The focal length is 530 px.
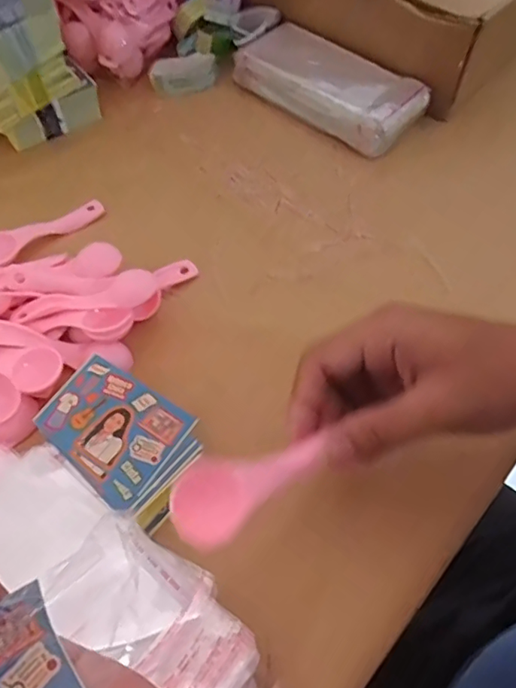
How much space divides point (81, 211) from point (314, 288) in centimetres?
21.7

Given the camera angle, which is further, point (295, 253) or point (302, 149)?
point (302, 149)

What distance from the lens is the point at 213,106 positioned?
0.556 metres

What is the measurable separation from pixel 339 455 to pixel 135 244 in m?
0.275

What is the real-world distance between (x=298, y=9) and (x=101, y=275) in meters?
0.387

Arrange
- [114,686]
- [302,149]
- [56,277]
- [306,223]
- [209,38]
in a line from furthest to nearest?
[209,38] > [302,149] > [306,223] > [56,277] > [114,686]

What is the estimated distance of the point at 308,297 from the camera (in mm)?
426

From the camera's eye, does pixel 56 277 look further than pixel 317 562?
Yes

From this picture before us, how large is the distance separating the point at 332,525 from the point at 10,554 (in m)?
0.190

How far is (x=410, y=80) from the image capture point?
50.8cm

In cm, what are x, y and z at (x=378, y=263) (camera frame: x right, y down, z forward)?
(9.9, -6.6, 43.8)

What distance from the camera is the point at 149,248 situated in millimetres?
453

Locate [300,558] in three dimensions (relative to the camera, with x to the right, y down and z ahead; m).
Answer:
(0.025, 0.126, 0.314)

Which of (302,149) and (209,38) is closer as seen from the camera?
(302,149)

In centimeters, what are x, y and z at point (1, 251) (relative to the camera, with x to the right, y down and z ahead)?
(-21.0, -7.5, 43.5)

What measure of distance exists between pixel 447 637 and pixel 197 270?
38.1 centimetres

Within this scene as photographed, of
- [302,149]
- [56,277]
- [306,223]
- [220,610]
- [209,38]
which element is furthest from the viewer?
[209,38]

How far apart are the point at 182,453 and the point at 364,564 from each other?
129 mm

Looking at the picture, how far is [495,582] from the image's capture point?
1.516 feet

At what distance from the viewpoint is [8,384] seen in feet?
1.162

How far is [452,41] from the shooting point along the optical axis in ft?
1.542

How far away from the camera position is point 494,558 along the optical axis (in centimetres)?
48.5

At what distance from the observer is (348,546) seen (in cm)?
32.1
